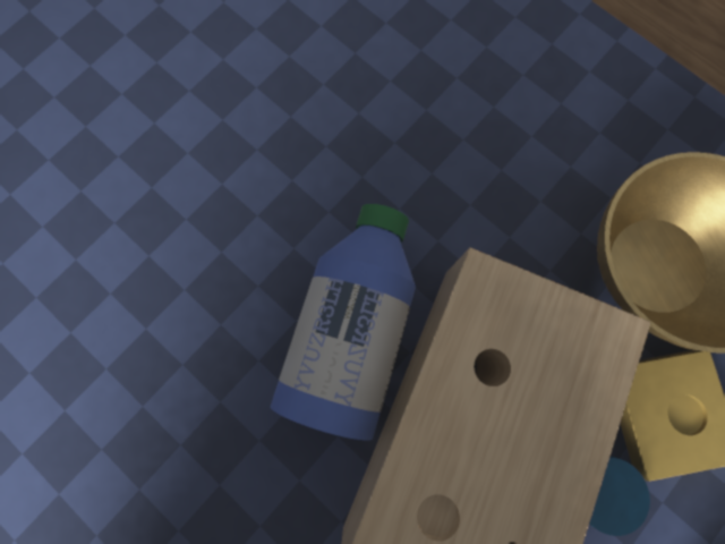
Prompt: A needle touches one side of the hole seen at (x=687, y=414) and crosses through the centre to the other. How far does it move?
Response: 2.4 centimetres.

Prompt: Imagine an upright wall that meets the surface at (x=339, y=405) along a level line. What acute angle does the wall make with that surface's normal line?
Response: 14°.

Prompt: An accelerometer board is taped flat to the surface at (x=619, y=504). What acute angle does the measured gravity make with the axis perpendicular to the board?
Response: 0°.

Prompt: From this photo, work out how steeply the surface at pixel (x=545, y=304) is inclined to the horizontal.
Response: 0°.

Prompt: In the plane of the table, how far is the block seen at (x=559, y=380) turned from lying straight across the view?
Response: 67°.

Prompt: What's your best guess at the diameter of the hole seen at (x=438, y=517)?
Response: 2.0 centimetres.

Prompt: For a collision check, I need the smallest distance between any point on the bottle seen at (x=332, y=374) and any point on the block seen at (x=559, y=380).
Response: 0.6 centimetres.

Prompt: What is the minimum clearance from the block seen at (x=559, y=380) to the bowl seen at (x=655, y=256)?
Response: 0.6 centimetres.

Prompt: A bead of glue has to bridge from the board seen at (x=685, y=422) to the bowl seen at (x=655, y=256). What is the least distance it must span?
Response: 1.5 centimetres.

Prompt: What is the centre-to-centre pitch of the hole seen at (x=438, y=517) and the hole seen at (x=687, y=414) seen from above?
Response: 16.4 centimetres.

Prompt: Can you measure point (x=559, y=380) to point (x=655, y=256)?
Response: 13.4 centimetres.

